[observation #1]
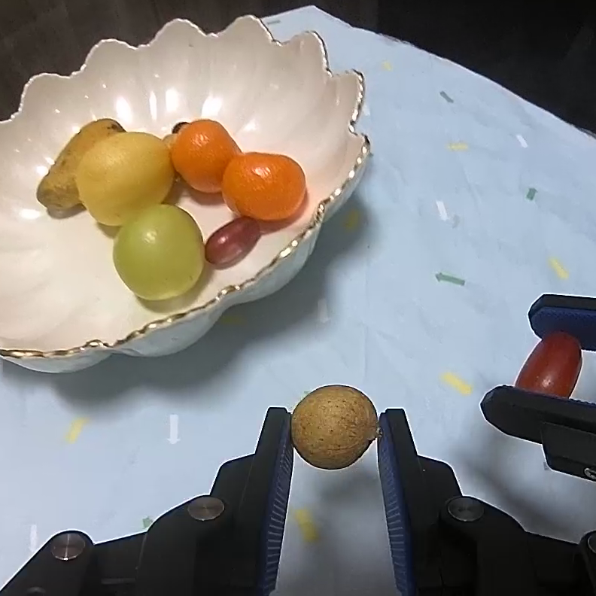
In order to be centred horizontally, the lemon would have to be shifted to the right.
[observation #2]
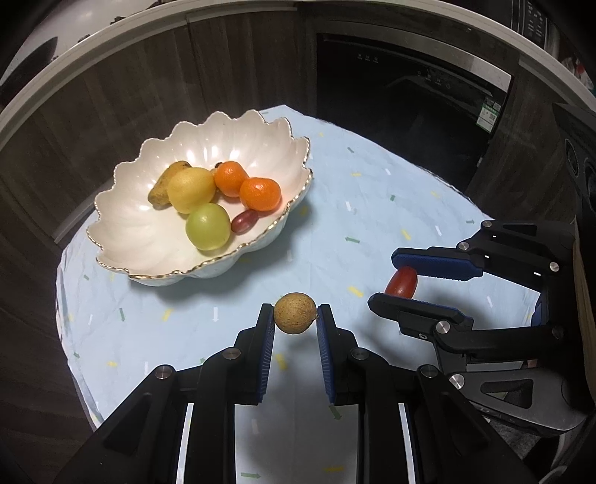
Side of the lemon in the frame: left.
